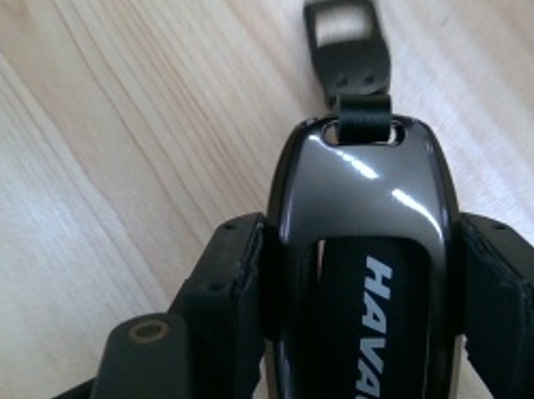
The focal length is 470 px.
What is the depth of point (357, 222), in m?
0.090
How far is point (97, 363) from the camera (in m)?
0.143
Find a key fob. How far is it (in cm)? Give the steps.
Position in the image: (363, 344)
Endpoints: (269, 297), (453, 297)
Apparent span = 453 − 269 = 184 px
True span ≈ 3.6 cm
Depth = focal length × true span ÷ apparent span = 470 × 3.6 ÷ 184 = 9.2 cm
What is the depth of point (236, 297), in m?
0.073
